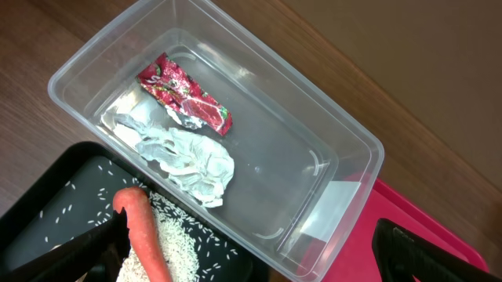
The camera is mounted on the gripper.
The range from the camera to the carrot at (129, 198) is 11.1 inches.
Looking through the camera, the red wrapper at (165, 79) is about 13.5 inches away.
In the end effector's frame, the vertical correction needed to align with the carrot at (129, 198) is 4.3 inches down.
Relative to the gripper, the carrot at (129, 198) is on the left.
